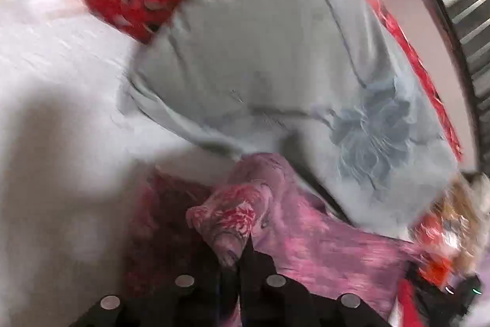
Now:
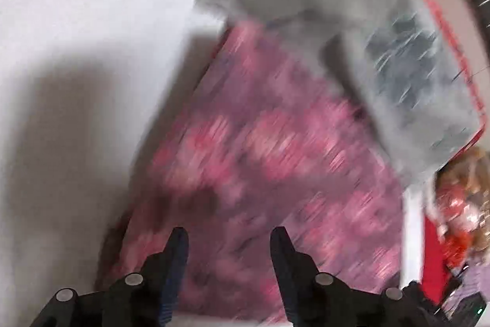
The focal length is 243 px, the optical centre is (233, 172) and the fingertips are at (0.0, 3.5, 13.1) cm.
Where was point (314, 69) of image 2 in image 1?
[269, 165]
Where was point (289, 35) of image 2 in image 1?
[235, 133]
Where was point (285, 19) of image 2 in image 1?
[228, 115]
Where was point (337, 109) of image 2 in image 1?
[302, 207]
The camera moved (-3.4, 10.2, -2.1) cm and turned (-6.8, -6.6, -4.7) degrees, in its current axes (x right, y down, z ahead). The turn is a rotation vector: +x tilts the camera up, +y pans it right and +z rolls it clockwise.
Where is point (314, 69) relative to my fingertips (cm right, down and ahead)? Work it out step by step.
Same point in image 1: (269, 165)
Lens distortion: too large to triangulate
Estimated depth ≈ 29.4 cm
Right of the camera ≈ 10.9 cm
Down from the camera ≈ -13.9 cm
From the fingertips = (right, down, depth) - fingertips = (10.9, -13.9, 29.4) - (0.0, 3.5, 13.1) = (10.9, -17.4, 16.3) cm
Would the fingertips close on that exact spot? no
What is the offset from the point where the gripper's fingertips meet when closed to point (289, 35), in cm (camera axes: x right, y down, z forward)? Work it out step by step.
Same point in image 1: (235, 133)
Lens distortion: too large to triangulate
Estimated depth ≈ 26.1 cm
Right of the camera ≈ 6.9 cm
Down from the camera ≈ -17.0 cm
From the fingertips = (right, down, depth) - fingertips = (6.9, -17.0, 26.1) - (0.0, 3.5, 13.1) = (6.9, -20.5, 13.0) cm
Would the fingertips close on that exact spot? no
